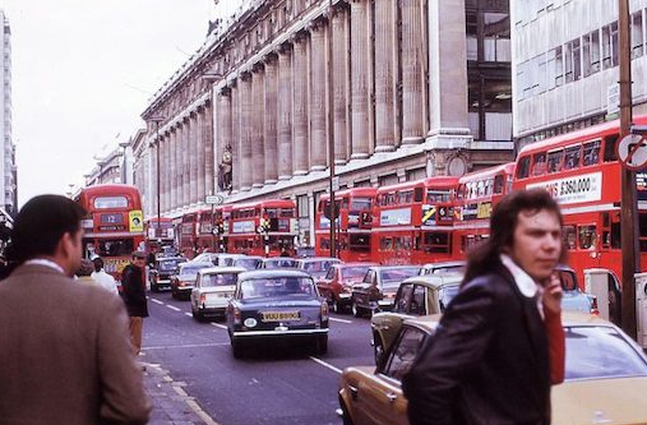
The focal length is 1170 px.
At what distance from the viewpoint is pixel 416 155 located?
63773 millimetres

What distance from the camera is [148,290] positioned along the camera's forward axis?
55894 millimetres

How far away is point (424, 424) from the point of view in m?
3.69

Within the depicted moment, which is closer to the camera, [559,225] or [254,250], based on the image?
[559,225]

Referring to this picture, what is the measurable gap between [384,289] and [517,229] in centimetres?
2441

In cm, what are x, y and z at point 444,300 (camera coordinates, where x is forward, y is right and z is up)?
(1511, 157, -114)

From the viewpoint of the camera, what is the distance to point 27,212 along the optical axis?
3779mm

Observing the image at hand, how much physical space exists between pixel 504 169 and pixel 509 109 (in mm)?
29858

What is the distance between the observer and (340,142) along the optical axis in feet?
259

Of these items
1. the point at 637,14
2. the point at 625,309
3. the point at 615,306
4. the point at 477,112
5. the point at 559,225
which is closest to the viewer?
the point at 559,225

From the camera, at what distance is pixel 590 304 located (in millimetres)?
16329

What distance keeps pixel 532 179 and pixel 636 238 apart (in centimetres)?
988

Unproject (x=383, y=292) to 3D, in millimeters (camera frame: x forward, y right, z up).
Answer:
(27938, 1439, -1928)

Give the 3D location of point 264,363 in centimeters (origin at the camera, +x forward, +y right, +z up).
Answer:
(2046, -103, -264)

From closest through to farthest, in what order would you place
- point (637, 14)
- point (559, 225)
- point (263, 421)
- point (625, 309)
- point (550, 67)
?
1. point (559, 225)
2. point (263, 421)
3. point (625, 309)
4. point (637, 14)
5. point (550, 67)

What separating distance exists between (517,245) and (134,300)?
1460cm

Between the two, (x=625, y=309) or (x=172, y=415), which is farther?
(x=625, y=309)

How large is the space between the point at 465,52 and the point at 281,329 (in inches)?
1747

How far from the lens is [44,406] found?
357cm

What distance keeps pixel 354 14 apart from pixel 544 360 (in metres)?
73.3

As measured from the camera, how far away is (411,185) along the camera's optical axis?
44864 millimetres

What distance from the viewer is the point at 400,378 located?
26.9ft

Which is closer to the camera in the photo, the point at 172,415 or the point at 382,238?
the point at 172,415
